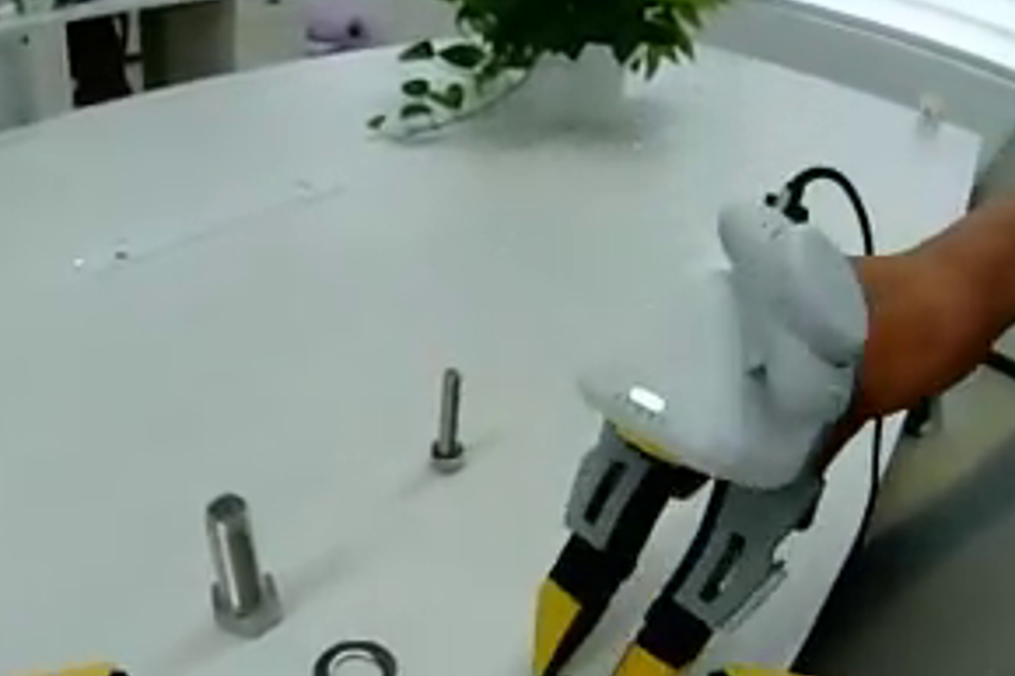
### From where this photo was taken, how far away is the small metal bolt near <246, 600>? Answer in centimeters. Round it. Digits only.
30

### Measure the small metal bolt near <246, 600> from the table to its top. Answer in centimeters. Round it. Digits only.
7

